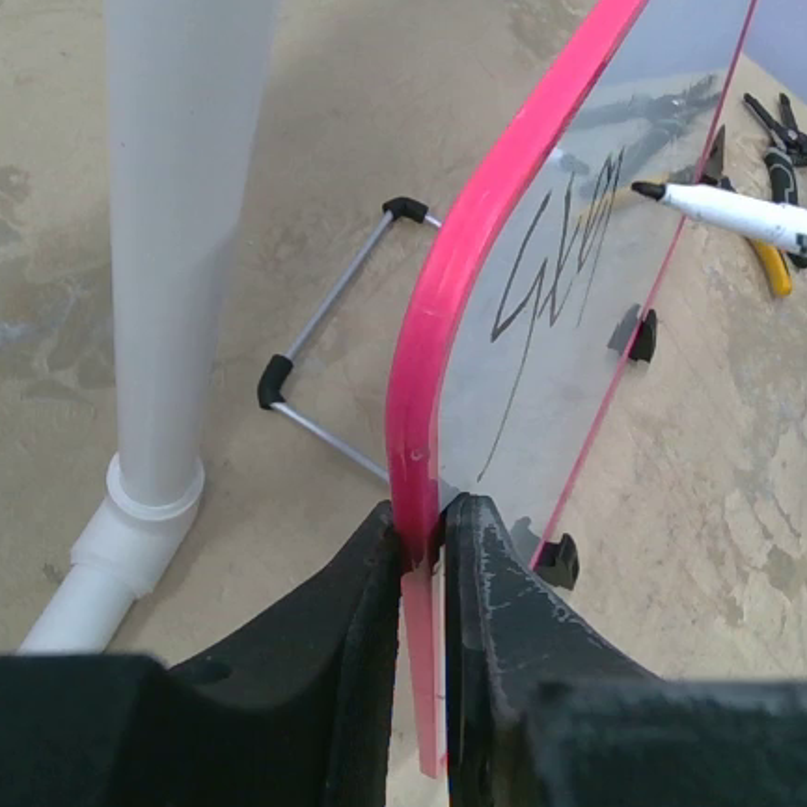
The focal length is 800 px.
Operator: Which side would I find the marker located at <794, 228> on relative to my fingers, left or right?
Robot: right
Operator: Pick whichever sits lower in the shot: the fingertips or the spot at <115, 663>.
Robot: the spot at <115, 663>
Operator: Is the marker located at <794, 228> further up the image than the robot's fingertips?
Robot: yes
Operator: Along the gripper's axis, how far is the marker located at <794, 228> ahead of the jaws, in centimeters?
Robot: 6.3
